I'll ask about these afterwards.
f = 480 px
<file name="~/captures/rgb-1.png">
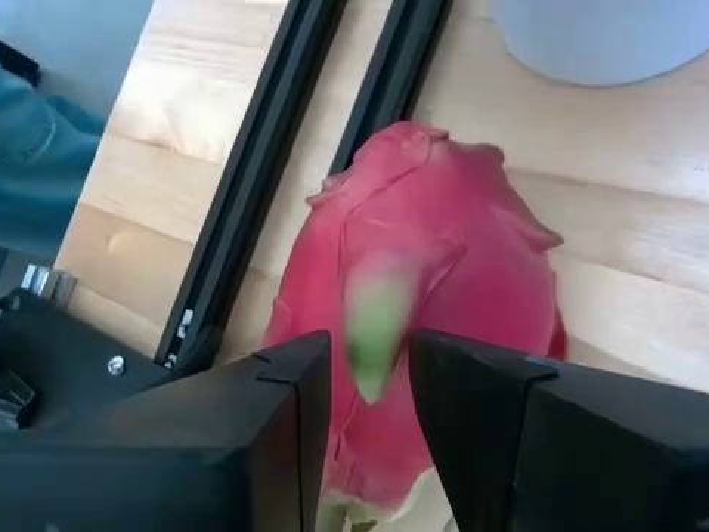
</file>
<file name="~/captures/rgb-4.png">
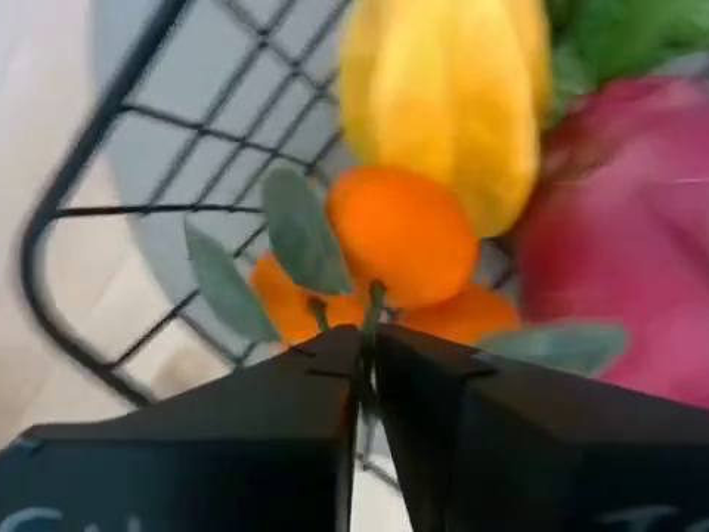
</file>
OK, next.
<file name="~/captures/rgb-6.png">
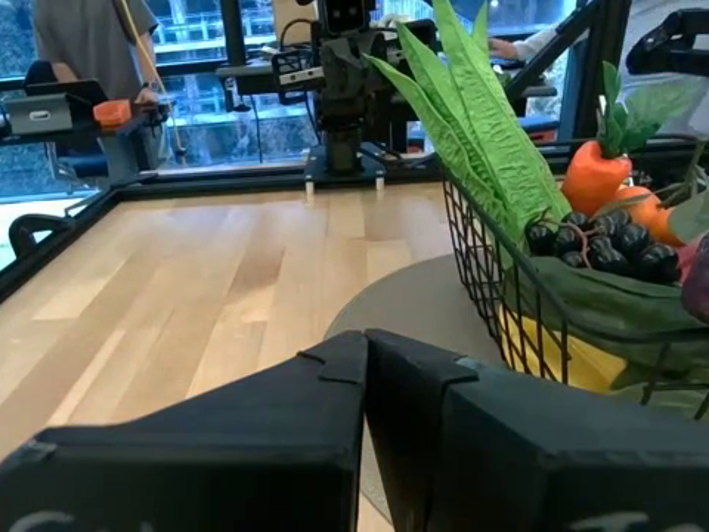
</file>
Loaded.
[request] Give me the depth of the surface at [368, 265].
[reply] About 51.9 cm from the camera.
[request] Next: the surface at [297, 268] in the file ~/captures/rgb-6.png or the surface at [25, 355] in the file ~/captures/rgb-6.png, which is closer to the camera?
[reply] The surface at [25, 355] in the file ~/captures/rgb-6.png is closer.
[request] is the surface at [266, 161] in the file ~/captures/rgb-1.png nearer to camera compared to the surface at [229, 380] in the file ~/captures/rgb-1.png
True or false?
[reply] False.
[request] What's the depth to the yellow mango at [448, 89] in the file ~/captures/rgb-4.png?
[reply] 15.0 cm.
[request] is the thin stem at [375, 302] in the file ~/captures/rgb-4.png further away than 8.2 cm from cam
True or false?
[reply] True.
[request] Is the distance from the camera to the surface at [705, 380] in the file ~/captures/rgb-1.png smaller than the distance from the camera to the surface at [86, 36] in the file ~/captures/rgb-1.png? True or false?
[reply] True.
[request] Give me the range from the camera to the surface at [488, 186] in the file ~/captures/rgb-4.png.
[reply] It's 16.4 cm away.
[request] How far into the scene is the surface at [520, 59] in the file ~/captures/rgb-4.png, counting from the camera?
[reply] The depth is 14.3 cm.
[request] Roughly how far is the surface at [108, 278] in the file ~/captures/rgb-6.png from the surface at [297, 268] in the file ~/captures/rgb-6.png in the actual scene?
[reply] I get 21.3 cm.
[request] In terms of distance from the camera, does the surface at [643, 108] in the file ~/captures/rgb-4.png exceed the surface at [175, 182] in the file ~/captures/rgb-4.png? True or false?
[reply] False.
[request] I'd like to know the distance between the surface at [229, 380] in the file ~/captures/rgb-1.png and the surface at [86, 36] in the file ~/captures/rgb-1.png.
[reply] I get 180.3 cm.
